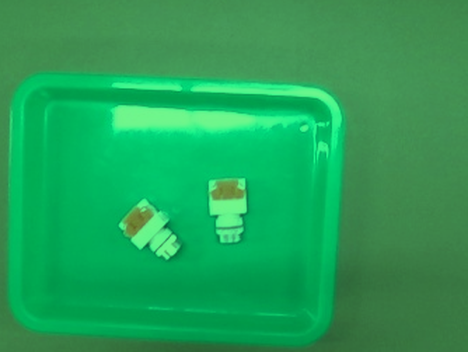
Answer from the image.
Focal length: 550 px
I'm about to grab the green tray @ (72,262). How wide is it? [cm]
33.2 cm.
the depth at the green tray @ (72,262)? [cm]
57.9 cm.
